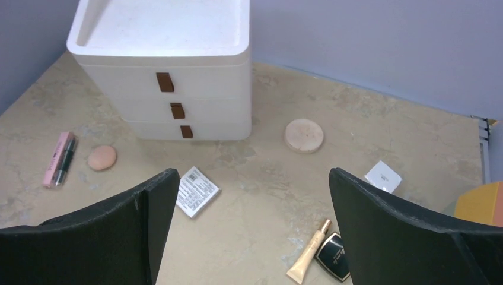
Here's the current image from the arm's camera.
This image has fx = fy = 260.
Looking at this frame, how far are the fingertips from the drawer located at <222, 110> in centimeters? Reply in plain English.
=> Distance from the fingertips to the drawer located at <222, 110>: 35.3cm.
State whether the gold cap located at <325, 227> appears left or right of the gripper. Reply in plain English.
=> Measured against the claw, the gold cap located at <325, 227> lies right.
How far to the side of the end effector does the white lid located at <121, 28> lie in centimeters? Reply in plain English.
=> The lateral shift required before the jaws line up with the white lid located at <121, 28> is 21.5cm left.
Should the hand be moved left or right to match up with the white square box located at <137, 38>? Reply in plain English.
=> To reach the white square box located at <137, 38>, the hand has to go left.
Can you tell how far the gold cap located at <325, 227> is from the camera in centimeters? Reply in plain English.
=> The camera sees the gold cap located at <325, 227> at a depth of 48.9cm.
